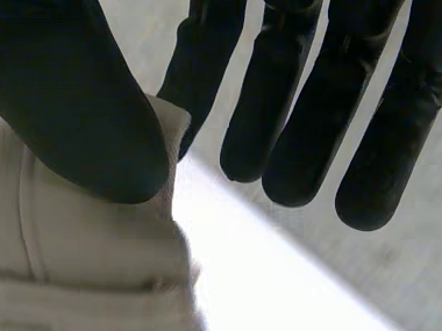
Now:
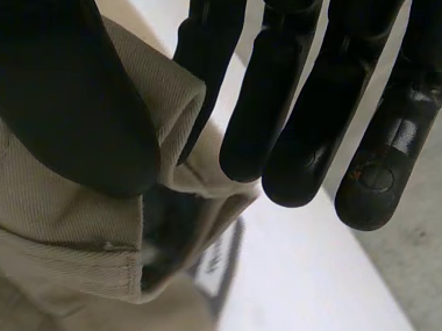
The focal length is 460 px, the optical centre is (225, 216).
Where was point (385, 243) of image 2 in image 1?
[360, 271]
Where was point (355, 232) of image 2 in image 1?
[330, 269]
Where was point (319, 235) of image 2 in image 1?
[294, 284]
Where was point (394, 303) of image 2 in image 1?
[388, 324]
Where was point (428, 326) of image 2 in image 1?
out of view
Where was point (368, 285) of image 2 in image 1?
[356, 315]
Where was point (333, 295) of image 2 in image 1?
out of view
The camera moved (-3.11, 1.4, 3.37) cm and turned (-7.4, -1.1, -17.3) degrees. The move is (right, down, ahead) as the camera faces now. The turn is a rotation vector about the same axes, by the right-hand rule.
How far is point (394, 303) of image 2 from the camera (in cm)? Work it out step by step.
In image 1: (388, 324)
Lens distortion: small
Without the rotation = (388, 324) rotated by (7.4, 1.1, 17.3) degrees = (363, 308)
Disparity in x = 363 - 394 = -31 px
Pixels from centre = 363 - 225 = 138 px
Depth = (focal length * move right - pixels from centre * move ahead) / disparity = (460 * (-3.11) - 138 * 3.37) / (-31) = (-1430.6 - 465.06) / (-31) = -1895.66 / (-31) = 61.2 cm
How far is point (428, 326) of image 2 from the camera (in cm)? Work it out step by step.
In image 1: out of view, so can't triangulate
Depth ~ 60.4 cm
